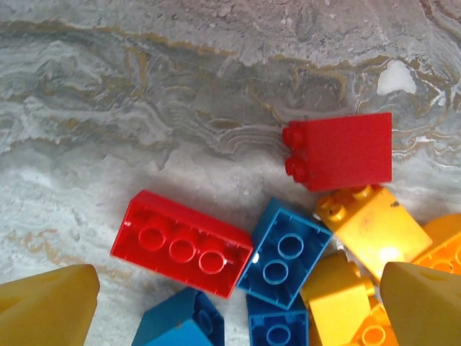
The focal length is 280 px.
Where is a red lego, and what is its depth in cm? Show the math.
Location: (166, 237)
Endpoints: (123, 220), (243, 268)
Size in the image = sqrt((243 - 123)**2 + (268 - 220)**2) = 129 px
Real size ~ 6.3 cm
Distance = focal length * real size / size in the image = 280 * 6.3 / 129 = 13.7 cm
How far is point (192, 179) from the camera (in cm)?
15.6
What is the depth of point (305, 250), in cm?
14.9
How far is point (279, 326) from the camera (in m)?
0.149
